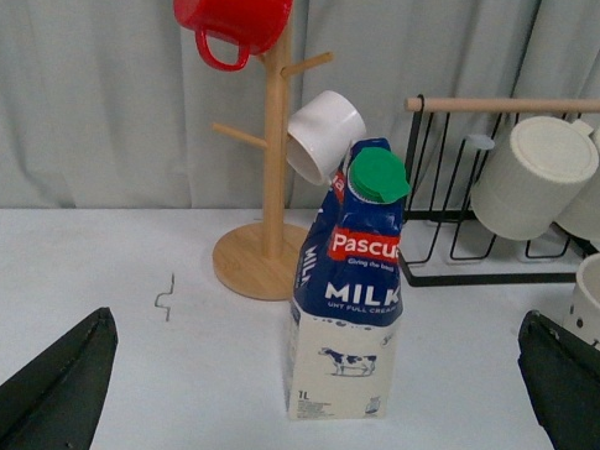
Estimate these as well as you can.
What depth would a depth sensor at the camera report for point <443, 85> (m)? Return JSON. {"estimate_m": 0.554}
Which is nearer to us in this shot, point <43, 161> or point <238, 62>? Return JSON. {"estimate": "point <238, 62>"}
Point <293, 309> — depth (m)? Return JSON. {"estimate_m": 0.329}
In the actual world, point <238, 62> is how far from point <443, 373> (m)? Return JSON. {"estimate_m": 0.304}
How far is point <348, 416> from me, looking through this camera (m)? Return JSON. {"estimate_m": 0.373}
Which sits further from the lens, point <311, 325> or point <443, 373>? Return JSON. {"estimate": "point <443, 373>"}
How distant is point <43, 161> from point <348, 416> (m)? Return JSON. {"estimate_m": 0.436}
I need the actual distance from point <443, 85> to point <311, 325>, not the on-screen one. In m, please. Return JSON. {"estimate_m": 0.357}
